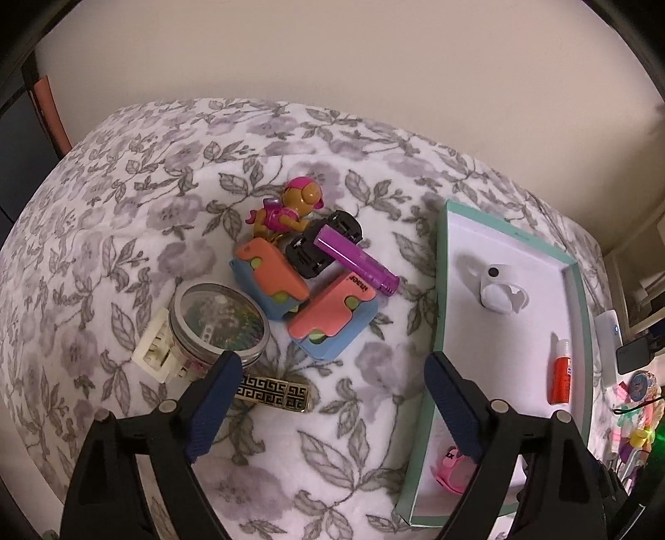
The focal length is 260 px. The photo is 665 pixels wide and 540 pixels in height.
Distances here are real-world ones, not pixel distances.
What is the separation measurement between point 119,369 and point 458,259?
344mm

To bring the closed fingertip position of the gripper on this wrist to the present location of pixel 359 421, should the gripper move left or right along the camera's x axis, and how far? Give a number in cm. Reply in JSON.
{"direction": "right", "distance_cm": 2.1}

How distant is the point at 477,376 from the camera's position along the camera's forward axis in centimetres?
18.7

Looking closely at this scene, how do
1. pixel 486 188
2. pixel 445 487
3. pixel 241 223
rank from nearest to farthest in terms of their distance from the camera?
pixel 445 487 → pixel 241 223 → pixel 486 188

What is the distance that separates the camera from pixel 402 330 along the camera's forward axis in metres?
0.20

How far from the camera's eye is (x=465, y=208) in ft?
0.78

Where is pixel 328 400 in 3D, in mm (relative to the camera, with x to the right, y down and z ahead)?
(-2, 85, 176)

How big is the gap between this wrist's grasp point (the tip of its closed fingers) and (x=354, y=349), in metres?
0.07

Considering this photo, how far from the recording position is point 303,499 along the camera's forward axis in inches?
5.47

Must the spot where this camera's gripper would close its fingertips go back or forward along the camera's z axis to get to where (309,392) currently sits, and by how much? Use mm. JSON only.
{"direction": "forward", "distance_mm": 34}

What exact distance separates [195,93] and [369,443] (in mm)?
662

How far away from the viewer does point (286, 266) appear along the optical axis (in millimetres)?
199

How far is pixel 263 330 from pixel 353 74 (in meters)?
0.40

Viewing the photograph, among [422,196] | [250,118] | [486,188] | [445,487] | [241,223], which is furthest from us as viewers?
[250,118]

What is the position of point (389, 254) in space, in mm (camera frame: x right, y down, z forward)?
(54, -30, 236)

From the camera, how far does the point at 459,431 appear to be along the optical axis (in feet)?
0.23

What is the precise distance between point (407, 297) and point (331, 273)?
0.07 m

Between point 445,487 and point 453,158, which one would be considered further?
point 453,158

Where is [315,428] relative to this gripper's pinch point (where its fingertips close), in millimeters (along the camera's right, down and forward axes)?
(-11, 69, 36)

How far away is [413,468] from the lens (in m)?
0.14

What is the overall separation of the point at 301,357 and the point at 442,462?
0.470ft

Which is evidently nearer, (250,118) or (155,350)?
(155,350)

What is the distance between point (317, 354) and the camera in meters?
0.17

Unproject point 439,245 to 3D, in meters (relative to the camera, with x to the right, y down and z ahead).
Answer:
(0.105, -0.040, 0.232)

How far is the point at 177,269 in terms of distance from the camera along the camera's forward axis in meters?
0.21

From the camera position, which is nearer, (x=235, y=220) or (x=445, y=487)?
(x=445, y=487)

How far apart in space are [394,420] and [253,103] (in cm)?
50.5
